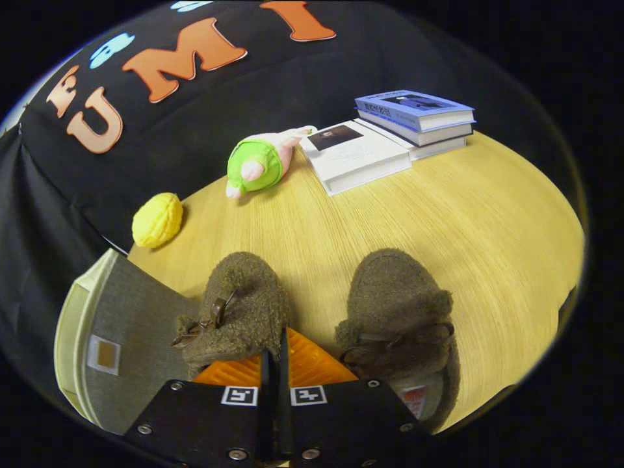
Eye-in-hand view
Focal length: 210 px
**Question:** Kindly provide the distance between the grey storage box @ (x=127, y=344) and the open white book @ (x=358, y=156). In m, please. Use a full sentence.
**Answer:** A string stretched from the grey storage box @ (x=127, y=344) to the open white book @ (x=358, y=156) would measure 0.436m.

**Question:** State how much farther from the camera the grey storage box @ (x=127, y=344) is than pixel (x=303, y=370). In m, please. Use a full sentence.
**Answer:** The distance from the camera to the grey storage box @ (x=127, y=344) exceeds that to pixel (x=303, y=370) by 0.029m.

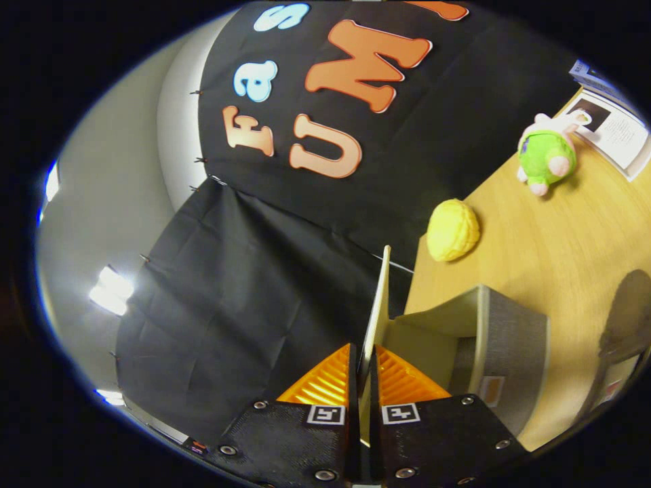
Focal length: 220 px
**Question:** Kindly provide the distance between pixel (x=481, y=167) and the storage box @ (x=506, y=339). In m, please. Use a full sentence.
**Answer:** A string stretched from pixel (x=481, y=167) to the storage box @ (x=506, y=339) would measure 0.651m.

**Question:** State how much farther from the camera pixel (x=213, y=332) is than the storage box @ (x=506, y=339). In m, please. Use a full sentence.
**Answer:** The distance from the camera to pixel (x=213, y=332) exceeds that to the storage box @ (x=506, y=339) by 0.756m.

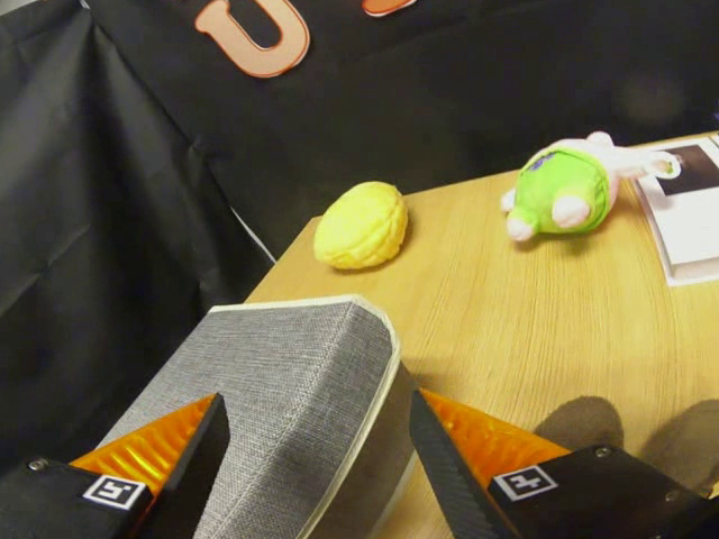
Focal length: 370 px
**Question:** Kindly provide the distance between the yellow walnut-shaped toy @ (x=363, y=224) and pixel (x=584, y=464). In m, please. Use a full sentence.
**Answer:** A string stretched from the yellow walnut-shaped toy @ (x=363, y=224) to pixel (x=584, y=464) would measure 0.515m.

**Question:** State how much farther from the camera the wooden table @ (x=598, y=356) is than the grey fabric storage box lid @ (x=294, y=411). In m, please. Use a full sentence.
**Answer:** The distance from the camera to the wooden table @ (x=598, y=356) exceeds that to the grey fabric storage box lid @ (x=294, y=411) by 0.087m.

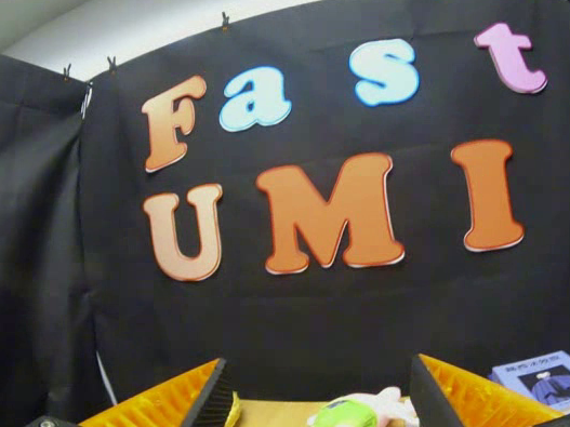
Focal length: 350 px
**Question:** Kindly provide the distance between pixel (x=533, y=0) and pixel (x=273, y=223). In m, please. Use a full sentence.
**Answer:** A string stretched from pixel (x=533, y=0) to pixel (x=273, y=223) would measure 1.321m.

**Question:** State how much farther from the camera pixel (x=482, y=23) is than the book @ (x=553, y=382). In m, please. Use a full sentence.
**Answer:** The distance from the camera to pixel (x=482, y=23) exceeds that to the book @ (x=553, y=382) by 0.466m.

